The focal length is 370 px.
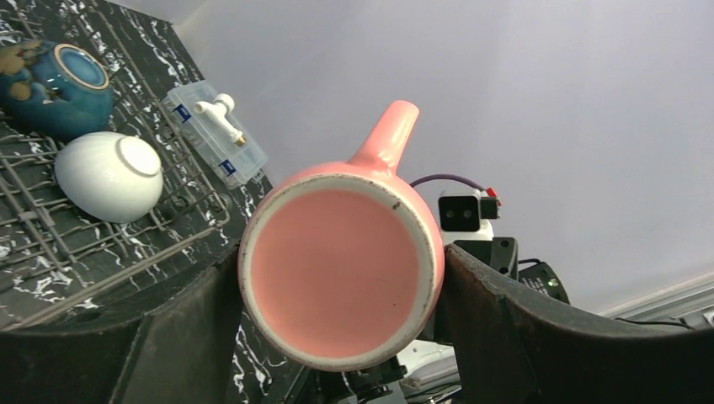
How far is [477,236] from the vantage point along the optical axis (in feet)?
1.23

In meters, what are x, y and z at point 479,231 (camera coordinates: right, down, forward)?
(0.134, 0.026, 0.377)

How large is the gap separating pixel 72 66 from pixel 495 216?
500 mm

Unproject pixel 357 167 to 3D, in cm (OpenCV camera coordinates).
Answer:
(0.2, -1.1, 11.1)

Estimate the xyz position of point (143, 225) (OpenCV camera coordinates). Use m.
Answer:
(-0.275, 0.027, 0.481)

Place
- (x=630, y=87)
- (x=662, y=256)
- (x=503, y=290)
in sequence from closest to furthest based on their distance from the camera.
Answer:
(x=503, y=290)
(x=630, y=87)
(x=662, y=256)

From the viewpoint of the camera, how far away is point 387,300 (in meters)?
0.11

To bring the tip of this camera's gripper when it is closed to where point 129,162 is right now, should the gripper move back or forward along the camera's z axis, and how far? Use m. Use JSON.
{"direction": "forward", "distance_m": 0.267}

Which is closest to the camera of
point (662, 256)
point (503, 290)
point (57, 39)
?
point (503, 290)

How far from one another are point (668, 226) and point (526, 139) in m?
0.31

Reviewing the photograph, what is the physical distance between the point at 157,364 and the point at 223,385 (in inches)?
1.81

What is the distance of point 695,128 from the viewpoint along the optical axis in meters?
0.62

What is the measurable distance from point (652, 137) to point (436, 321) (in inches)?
23.80

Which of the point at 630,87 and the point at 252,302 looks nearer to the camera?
the point at 252,302

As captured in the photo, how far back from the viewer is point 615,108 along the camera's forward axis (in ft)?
2.11

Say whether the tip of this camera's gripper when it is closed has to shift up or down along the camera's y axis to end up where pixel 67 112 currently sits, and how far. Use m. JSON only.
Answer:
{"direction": "up", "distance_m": 0.124}

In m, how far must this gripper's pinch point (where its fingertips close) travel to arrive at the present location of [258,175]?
0.69

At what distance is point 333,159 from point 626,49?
1.881 feet

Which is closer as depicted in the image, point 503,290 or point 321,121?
point 503,290

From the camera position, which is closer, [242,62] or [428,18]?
[428,18]

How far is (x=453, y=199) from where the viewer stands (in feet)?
1.25

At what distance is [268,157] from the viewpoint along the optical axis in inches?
33.25

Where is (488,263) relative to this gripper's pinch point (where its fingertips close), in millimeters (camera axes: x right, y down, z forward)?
(130, 35, 185)

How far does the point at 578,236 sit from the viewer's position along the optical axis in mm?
718

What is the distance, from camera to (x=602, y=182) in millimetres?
681

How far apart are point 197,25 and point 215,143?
36.5 cm

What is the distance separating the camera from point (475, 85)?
0.70 meters
